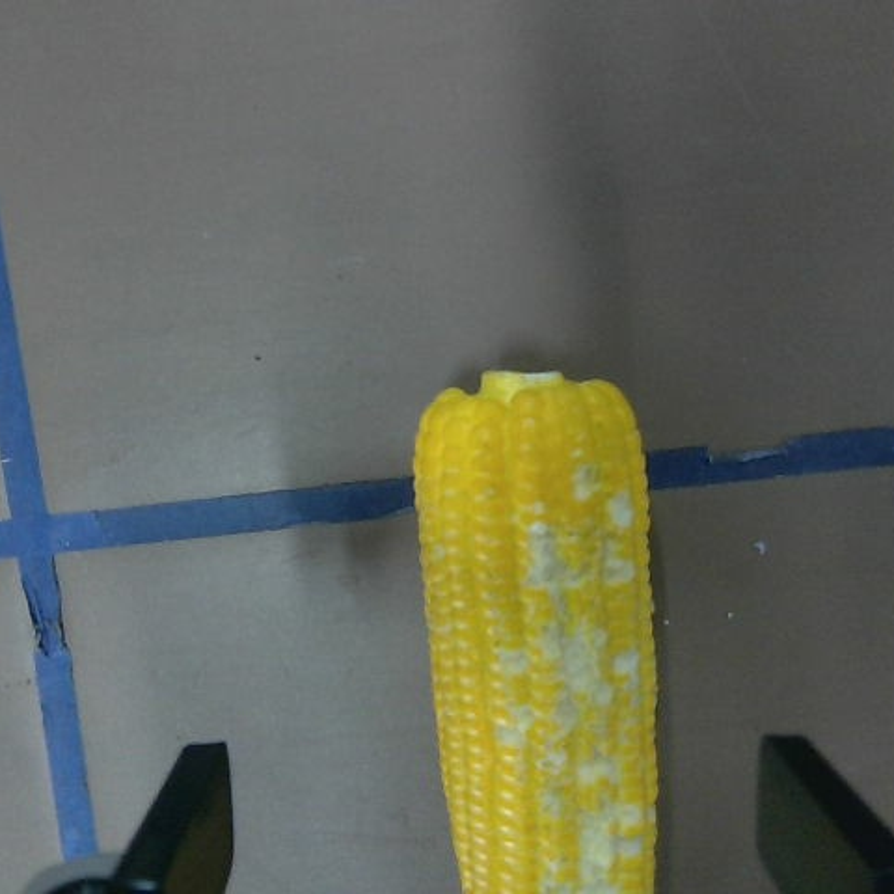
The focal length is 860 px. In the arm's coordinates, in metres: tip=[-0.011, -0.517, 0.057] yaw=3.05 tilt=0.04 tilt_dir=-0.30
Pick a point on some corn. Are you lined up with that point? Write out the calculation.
Corn: pixel (529, 464)
Spot straight below the gripper: (483, 714)
Offset right in the image: about 0.010 m
Offset up in the image: about 0.053 m
Image right, in the arm's axes = (cos(yaw), sin(yaw)) = (cos(3.05), sin(3.05)) = (-0.996, 0.091)
Image up, in the arm's axes = (-sin(yaw), cos(yaw)) = (-0.091, -0.996)
Move = offset right * image right + offset up * image up = 0.010 * (-0.996, 0.091) + 0.053 * (-0.091, -0.996) = (-0.015, -0.052) m
New position = tip + move = (-0.011, -0.517) + (-0.015, -0.052) = (-0.026, -0.569) m
Length of the move = sqrt((-0.015)^2 + (-0.052)^2) = 0.054 m
Lined up (within 0.02 m)? 0.054 >= 0.02, so no
